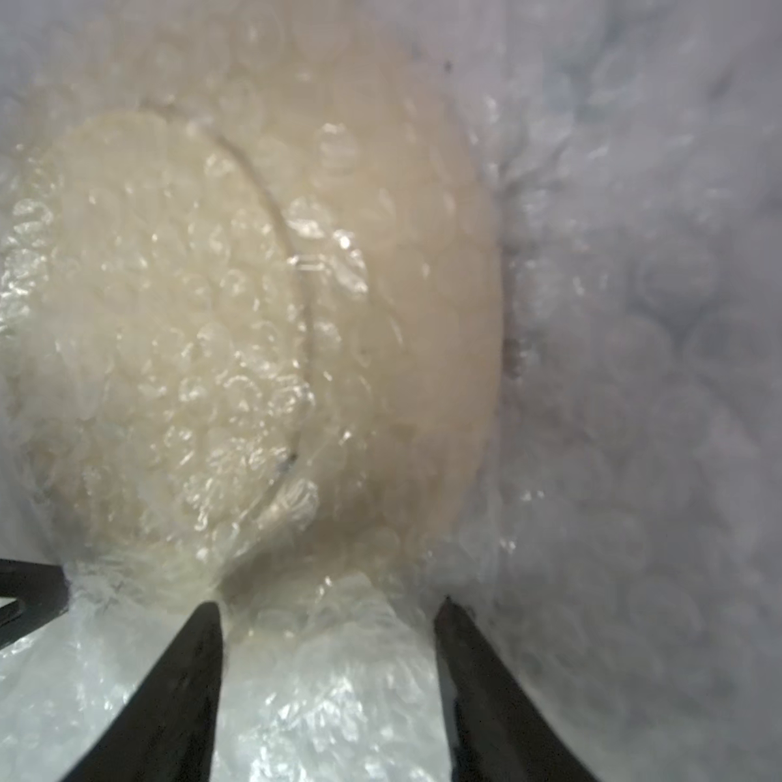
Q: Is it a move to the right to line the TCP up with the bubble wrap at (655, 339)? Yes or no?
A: yes
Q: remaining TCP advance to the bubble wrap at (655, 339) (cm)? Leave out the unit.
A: 0.9
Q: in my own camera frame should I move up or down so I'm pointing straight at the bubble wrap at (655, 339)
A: up
